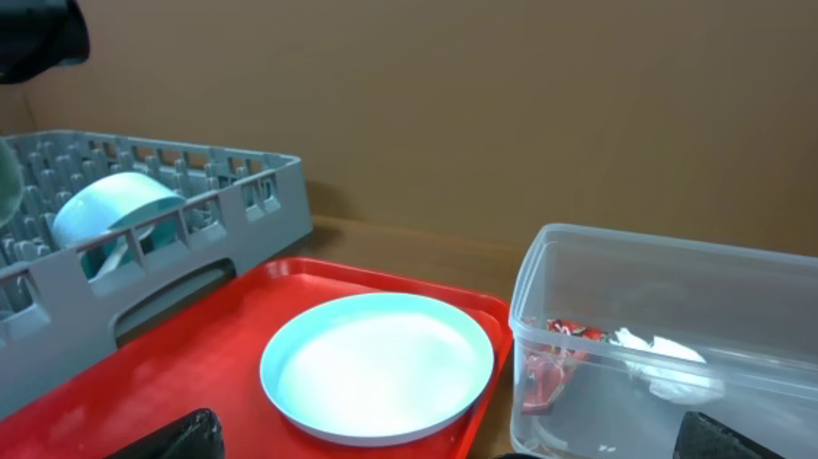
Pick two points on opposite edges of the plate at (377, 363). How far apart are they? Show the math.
Physical size ≈ 18.1 cm
Opposite edges: (260, 369), (491, 369)
Size in the image = 491 - 260 = 231 px
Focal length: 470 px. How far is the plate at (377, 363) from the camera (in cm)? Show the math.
Depth = focal length * physical size / size in the image = 470 * 18.1 / 231 = 36.8 cm
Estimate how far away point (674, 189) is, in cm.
54.6
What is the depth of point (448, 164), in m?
0.622
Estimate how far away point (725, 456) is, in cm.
7.8
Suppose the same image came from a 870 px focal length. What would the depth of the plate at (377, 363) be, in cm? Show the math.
Depth = focal length * physical size / size in the image = 870 * 18.1 / 231 = 68.2 cm
